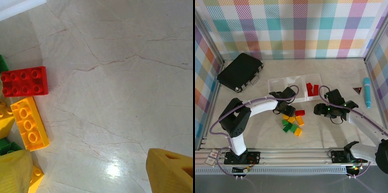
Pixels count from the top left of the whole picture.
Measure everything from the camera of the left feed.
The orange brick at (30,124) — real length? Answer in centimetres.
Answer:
6.5 centimetres
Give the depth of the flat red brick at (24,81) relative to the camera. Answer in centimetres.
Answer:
20.3 centimetres
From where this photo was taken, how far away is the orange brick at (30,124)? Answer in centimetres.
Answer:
22.3 centimetres
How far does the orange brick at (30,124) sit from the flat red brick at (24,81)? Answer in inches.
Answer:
2.3 inches
